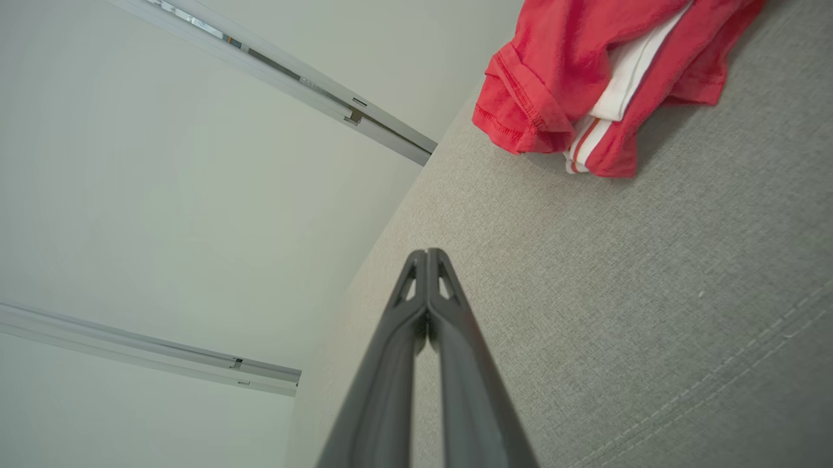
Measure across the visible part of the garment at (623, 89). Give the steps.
Physical size ≈ 17.2 cm
Edges: (481, 89), (722, 89)
Size in the image = 722 - 481 = 241 px
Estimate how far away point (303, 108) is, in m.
0.76
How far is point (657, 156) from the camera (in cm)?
19.3
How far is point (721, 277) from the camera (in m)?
0.15
